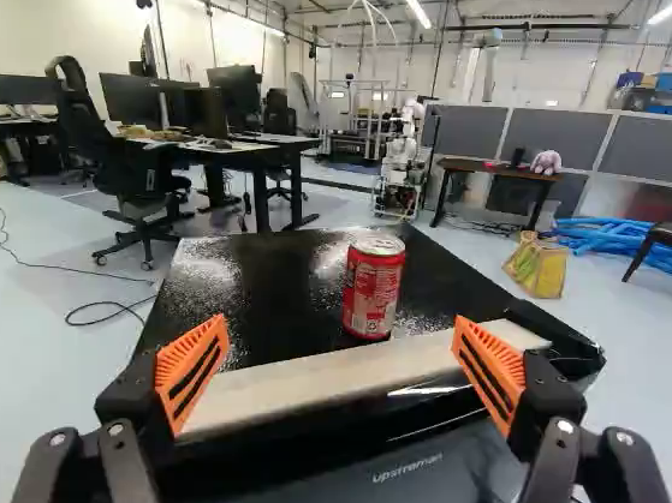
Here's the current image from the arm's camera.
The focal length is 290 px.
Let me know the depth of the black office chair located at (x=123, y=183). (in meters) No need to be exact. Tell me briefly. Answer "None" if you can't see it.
Estimated at 1.8 m.
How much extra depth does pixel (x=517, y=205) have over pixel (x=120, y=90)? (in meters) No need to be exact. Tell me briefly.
Around 0.7 m deeper.
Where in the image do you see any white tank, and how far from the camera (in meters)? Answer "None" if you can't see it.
None
